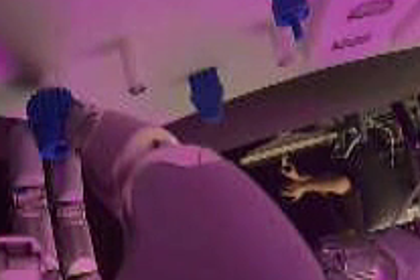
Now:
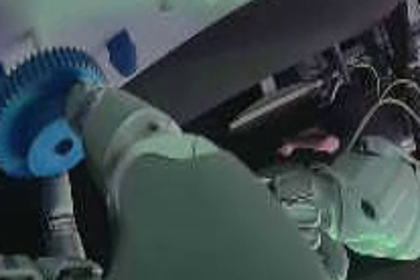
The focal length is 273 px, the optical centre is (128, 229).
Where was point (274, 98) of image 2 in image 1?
[288, 142]
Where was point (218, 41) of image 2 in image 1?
[284, 94]
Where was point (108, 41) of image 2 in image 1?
[192, 75]
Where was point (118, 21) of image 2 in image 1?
[216, 57]
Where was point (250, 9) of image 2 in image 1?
[328, 72]
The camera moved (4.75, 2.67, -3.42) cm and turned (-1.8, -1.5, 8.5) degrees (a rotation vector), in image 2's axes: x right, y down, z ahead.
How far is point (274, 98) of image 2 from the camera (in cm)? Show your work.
Match in image 1: (288, 142)
Lens distortion: too large to triangulate
Depth ≈ 133.4 cm
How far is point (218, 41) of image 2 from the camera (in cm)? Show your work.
Match in image 1: (284, 94)
Lens distortion: too large to triangulate
Depth ≈ 26.7 cm
